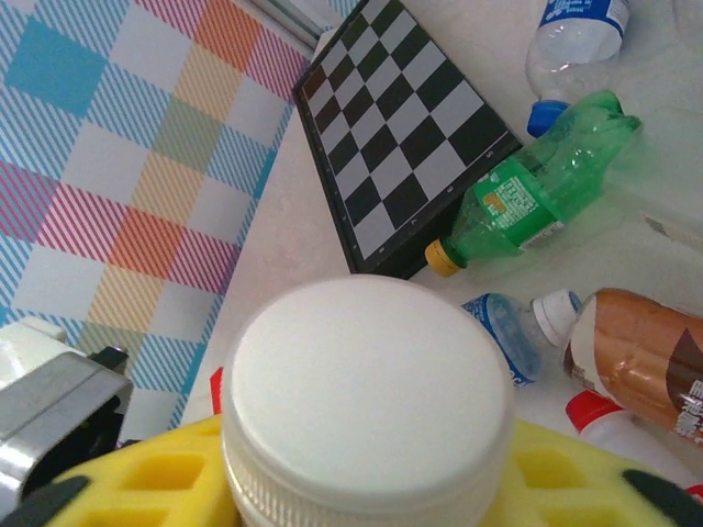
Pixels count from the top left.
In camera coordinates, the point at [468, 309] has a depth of 0.282m.
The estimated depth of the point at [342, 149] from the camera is 0.476m.
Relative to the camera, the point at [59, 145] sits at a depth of 0.553m.
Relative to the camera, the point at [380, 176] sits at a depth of 0.414m.
